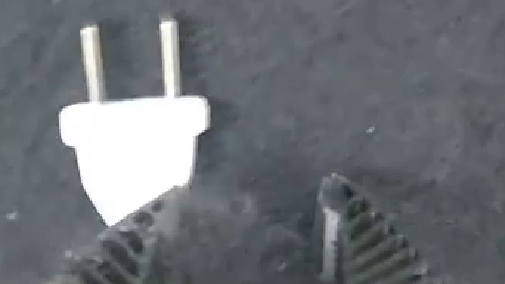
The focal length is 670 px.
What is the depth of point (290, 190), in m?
0.127
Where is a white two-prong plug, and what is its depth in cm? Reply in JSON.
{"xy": [133, 144], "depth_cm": 12.0}
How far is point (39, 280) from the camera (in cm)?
13.0
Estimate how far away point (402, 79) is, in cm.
12.1
